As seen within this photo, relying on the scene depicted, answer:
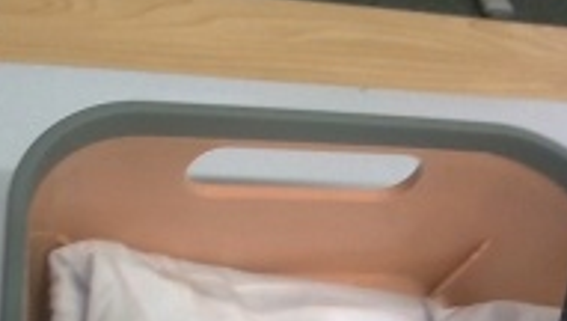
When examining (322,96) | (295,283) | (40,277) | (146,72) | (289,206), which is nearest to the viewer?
(40,277)

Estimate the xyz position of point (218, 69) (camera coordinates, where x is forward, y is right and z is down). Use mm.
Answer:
(371, -38, -51)

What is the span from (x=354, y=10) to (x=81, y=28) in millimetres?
184

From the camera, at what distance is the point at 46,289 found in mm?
196

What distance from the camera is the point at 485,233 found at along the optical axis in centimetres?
26.0

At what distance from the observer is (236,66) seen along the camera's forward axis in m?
0.378

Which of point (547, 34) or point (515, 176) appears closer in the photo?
point (515, 176)

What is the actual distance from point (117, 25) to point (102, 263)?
0.206 meters

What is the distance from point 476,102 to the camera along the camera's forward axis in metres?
0.389

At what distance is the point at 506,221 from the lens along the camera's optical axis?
0.253m

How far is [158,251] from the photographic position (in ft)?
0.765

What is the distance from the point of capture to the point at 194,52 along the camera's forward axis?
37.4cm

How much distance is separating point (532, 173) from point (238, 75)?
0.182m

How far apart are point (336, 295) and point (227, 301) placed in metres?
0.048

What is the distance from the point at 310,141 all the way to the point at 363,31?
242mm

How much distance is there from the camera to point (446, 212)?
0.255 meters

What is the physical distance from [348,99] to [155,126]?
0.179m

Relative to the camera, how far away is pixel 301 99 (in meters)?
0.343

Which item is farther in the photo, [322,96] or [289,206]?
[322,96]

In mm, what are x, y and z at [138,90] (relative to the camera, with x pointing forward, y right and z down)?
(313, -72, -34)

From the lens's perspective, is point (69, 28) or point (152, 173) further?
point (69, 28)

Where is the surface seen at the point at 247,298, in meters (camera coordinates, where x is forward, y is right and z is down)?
(0.244, -0.014, 0.053)

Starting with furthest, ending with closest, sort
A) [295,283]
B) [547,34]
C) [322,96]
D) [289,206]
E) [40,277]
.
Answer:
[547,34], [322,96], [295,283], [289,206], [40,277]
